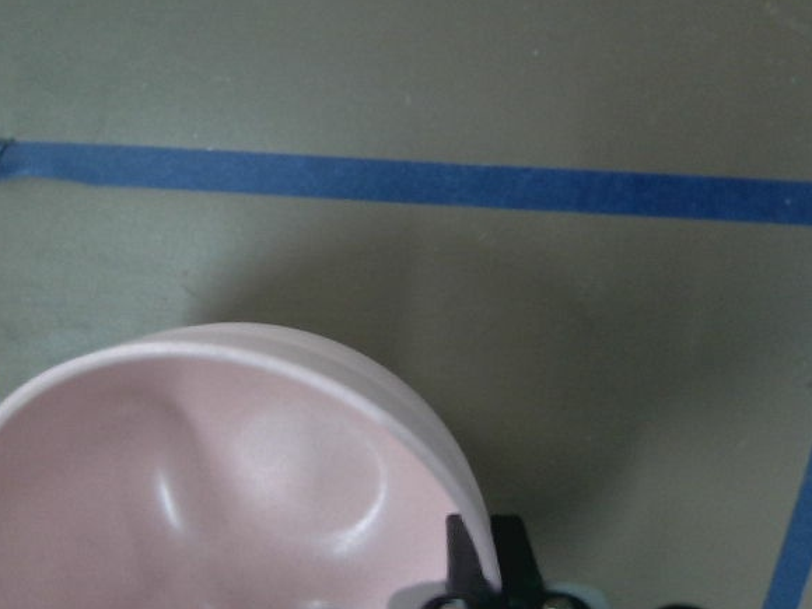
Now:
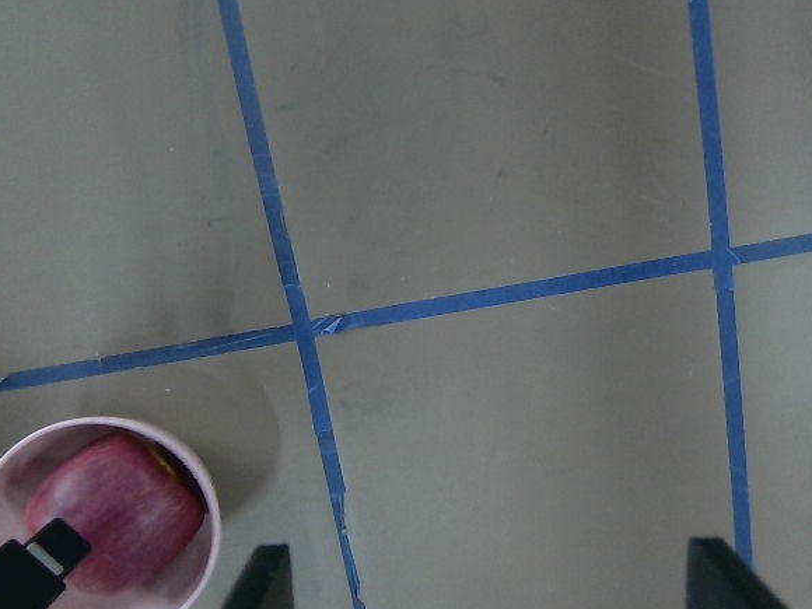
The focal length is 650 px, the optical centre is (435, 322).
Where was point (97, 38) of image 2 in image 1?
out of view
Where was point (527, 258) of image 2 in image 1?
[445, 102]
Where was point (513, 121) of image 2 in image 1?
out of view
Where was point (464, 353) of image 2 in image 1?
[269, 289]
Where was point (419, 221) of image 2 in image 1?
out of view
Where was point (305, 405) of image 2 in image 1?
out of view
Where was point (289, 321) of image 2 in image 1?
out of view
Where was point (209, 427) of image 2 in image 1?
out of view
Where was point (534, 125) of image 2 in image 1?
out of view
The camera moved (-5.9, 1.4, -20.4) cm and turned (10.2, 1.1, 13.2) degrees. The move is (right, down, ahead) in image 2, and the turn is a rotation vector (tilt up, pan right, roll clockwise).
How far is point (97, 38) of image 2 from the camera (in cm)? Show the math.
Same point in image 1: out of view, so can't triangulate
Depth by eye ≈ 33.1 cm
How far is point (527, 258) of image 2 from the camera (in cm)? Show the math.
Same point in image 1: (445, 102)
Lens distortion: small
With the camera's turn undone = (445, 102) rotated by (-10.2, -1.1, -13.2) degrees = (397, 229)
Disparity in x = 397 − 527 = -130 px
Pixels from centre = 397 − 435 = -38 px
Depth = (focal length × move right − pixels from centre × move ahead) ÷ disparity = (650 × (-5.9) − (-38) × (-20.4)) ÷ (-130) = (-3835 − 775.2) ÷ (-130) = -4610.2 ÷ (-130) = 35.5 cm
